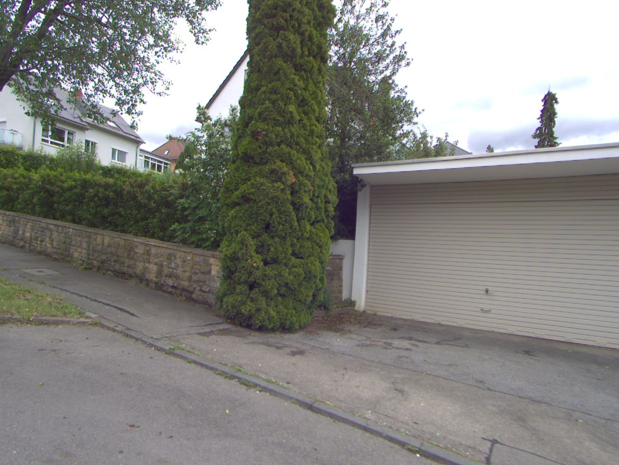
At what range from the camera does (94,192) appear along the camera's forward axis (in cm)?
941

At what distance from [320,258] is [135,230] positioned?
458 centimetres

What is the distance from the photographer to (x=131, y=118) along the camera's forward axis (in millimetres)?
8677

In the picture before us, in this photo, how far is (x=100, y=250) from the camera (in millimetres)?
8895

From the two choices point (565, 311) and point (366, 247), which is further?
point (366, 247)

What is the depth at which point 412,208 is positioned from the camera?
8.74 meters

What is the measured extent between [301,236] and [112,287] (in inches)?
158

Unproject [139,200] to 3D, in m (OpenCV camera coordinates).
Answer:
(-3.65, -0.66, 8.26)

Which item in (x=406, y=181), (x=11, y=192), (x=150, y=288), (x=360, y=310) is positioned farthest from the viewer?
(x=11, y=192)

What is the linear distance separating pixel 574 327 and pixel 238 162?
671 cm

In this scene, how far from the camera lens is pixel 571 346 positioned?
6773 millimetres

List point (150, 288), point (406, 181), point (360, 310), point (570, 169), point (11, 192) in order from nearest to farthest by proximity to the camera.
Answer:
point (570, 169) < point (150, 288) < point (406, 181) < point (360, 310) < point (11, 192)

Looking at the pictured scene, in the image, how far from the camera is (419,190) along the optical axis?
8664 mm

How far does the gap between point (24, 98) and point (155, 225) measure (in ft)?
16.2

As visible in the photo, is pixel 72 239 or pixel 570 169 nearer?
pixel 570 169

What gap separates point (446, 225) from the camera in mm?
8333

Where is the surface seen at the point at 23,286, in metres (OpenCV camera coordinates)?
(-4.81, 0.87, 6.48)

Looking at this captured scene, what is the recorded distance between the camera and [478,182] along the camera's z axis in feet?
26.2

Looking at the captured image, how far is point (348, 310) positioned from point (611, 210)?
5.42 meters

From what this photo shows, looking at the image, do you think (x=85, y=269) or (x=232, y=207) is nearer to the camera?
(x=232, y=207)

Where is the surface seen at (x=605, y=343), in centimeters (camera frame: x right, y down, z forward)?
(531, 191, 670)

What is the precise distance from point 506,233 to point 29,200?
12.8 meters

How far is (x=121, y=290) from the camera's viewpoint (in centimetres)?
736
